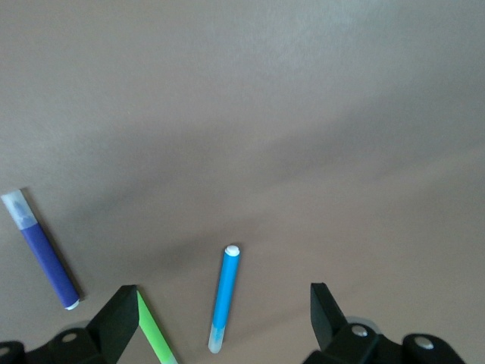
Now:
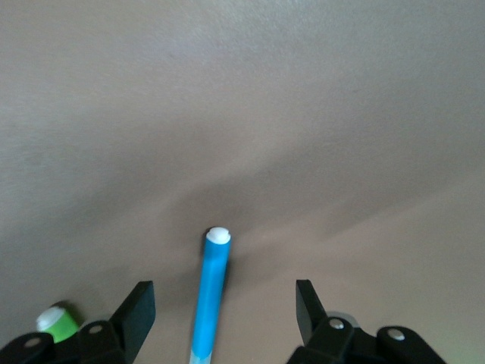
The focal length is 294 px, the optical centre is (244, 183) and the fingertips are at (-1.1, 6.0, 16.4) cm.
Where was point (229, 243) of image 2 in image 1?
[240, 254]
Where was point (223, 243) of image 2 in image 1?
[236, 255]
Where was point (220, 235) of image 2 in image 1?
[233, 250]
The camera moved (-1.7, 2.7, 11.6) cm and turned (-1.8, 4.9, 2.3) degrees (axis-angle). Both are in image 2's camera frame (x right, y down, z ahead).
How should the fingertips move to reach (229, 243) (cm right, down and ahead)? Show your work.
In image 1: (240, 254)
Lens distortion: small, but the shift is too small to rely on once the turn is undone
Depth by eye ≈ 18.3 cm
Right of the camera = (x - centre x) * depth / focal length = (229 - 244) * 18.3 / 294 = -0.9 cm
Down from the camera = (y - centre y) * depth / focal length = (243 - 183) * 18.3 / 294 = 3.7 cm
From the fingertips = (right, down, depth) - fingertips = (-0.9, 3.7, 18.3) - (-1.1, 6.0, 16.4) = (0.2, -2.3, 1.9) cm
Would the fingertips close on that exact spot? no
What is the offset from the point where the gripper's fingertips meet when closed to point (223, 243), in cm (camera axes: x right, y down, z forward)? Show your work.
In image 1: (236, 255)
Lens distortion: small
Without the rotation = (236, 255) rotated by (1.8, -4.9, -2.3) degrees = (214, 246)
Parallax in x = 214 - 223 = -9 px, too small to triangulate
Depth by eye ≈ 17.6 cm
Right of the camera = (x - centre x) * depth / focal length = (223 - 244) * 17.6 / 294 = -1.3 cm
Down from the camera = (y - centre y) * depth / focal length = (243 - 183) * 17.6 / 294 = 3.6 cm
From the fingertips = (right, down, depth) - fingertips = (-1.3, 3.6, 17.6) - (-1.1, 6.0, 16.4) = (-0.2, -2.4, 1.2) cm
Would the fingertips close on that exact spot? no
